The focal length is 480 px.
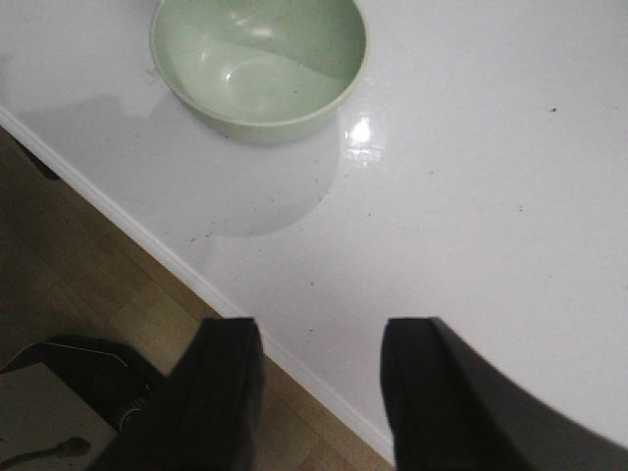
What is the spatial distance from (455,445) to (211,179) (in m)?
0.28

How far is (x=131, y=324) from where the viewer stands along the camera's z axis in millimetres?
1066

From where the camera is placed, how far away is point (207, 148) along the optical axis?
0.34m

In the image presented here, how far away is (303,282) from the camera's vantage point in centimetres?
30.7

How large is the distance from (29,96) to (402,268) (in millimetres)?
284

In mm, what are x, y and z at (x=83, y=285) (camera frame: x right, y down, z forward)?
(-509, 137, 1092)

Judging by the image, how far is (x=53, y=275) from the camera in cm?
109.5

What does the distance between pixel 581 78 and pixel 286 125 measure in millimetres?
259

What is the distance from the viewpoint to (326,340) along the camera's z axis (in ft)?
0.96

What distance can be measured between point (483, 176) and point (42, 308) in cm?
103.5

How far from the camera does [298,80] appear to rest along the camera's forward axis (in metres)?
0.35

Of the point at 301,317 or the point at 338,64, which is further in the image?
the point at 338,64

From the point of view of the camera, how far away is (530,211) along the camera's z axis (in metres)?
0.34

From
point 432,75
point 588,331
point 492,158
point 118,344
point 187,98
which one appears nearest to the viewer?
point 187,98

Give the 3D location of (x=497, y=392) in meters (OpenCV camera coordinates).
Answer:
(0.029, 0.026, 0.076)

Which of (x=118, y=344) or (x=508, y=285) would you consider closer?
(x=508, y=285)

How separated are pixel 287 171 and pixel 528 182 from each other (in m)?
0.17

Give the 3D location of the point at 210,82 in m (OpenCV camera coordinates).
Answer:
(-0.071, -0.100, 0.342)

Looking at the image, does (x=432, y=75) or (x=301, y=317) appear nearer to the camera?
(x=301, y=317)

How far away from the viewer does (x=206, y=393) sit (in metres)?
0.08

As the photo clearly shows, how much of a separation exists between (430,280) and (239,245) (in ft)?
0.41

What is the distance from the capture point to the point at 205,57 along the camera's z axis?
343 mm

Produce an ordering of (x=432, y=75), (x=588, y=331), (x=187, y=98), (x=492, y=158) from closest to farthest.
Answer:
1. (x=187, y=98)
2. (x=588, y=331)
3. (x=492, y=158)
4. (x=432, y=75)
